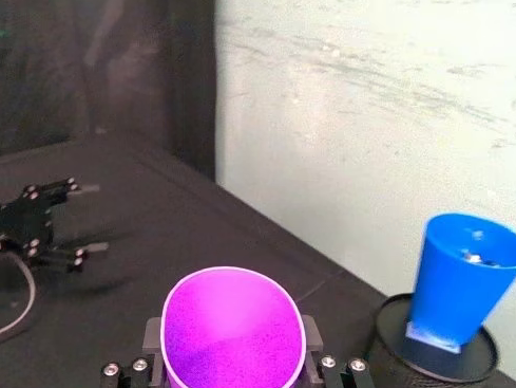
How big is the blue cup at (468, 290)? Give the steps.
Real size ≈ 9.5 cm
Endpoints: (457, 347), (483, 219)
Size in pixels = √((483 − 457)² + (347 − 219)²) = 131 px
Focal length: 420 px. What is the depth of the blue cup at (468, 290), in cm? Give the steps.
Depth = focal length × real size / size in pixels = 420 × 9.5 / 131 = 30.5 cm
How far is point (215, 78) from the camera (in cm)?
99.4
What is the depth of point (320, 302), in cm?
46.7
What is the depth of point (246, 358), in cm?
17.4
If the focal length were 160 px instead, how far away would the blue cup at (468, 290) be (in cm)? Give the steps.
Depth = focal length × real size / size in pixels = 160 × 9.5 / 131 = 11.6 cm
